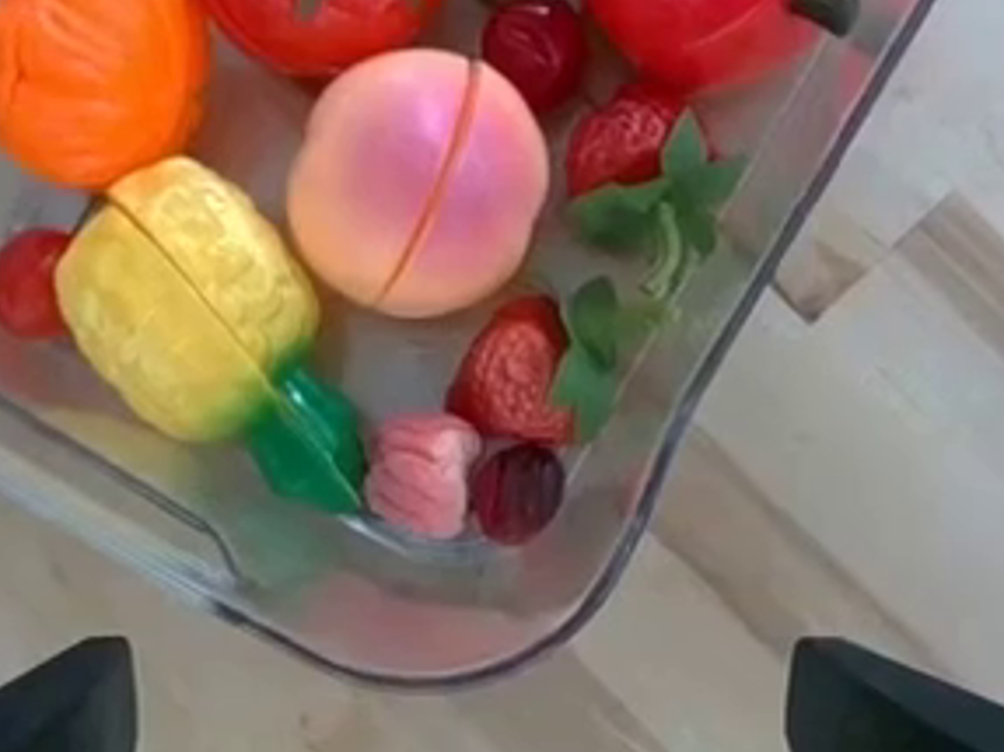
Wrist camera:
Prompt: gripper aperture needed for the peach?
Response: ~48 mm

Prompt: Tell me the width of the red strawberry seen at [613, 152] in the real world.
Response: ~18 mm

